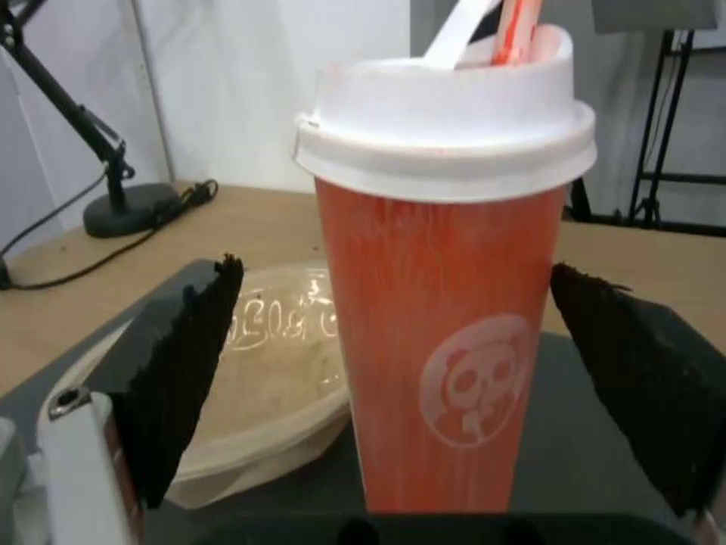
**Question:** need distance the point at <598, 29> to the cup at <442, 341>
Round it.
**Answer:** 1.91 meters.

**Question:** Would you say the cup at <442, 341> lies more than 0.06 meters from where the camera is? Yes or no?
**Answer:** Yes.

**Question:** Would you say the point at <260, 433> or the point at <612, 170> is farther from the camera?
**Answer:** The point at <612, 170>.

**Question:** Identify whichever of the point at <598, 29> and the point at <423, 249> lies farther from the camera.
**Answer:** The point at <598, 29>.

